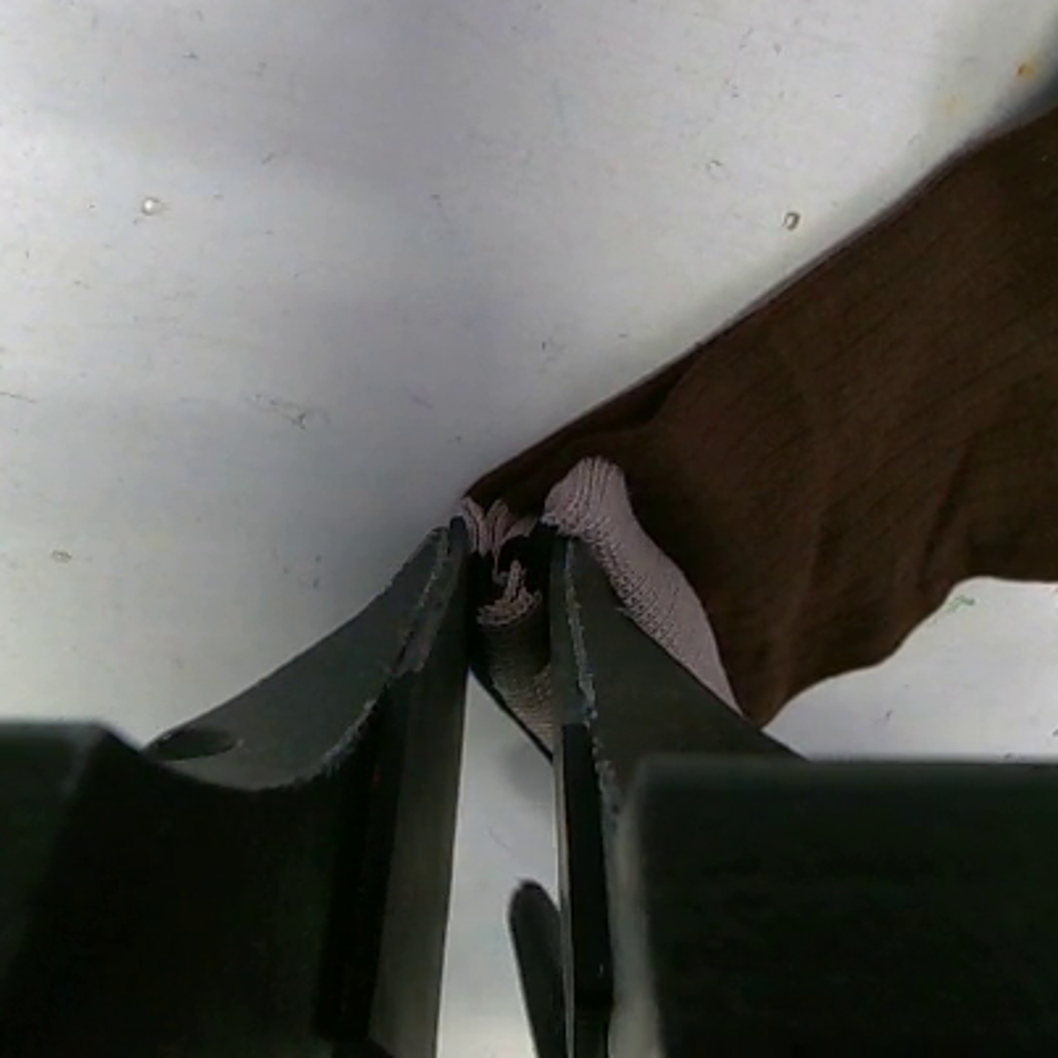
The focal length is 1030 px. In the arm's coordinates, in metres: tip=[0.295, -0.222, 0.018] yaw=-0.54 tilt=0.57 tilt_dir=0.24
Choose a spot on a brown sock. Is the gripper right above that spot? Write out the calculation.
Brown sock: pixel (988, 393)
Going straight down, the gripper lands at: (513, 555)
Offset right in the picture ~ 0.086 m
Offset up in the picture ~ 0.011 m
Picture right, in the arm's axes = (cos(yaw), sin(yaw)) = (cos(-0.54), sin(-0.54)) = (0.858, -0.514)
Picture up, in the arm's axes = (-sin(yaw), cos(yaw)) = (0.514, 0.858)
Move = offset right * picture right + offset up * picture up = 0.086 * (0.858, -0.514) + 0.011 * (0.514, 0.858) = (0.079, -0.035) m
New position = tip + move = (0.295, -0.222) + (0.079, -0.035) = (0.374, -0.257) m
Distance to move = sqrt(0.079**2 + (-0.035)**2) = 0.086 m
Lined up (within 0.02 m)? 0.086 >= 0.02, so no
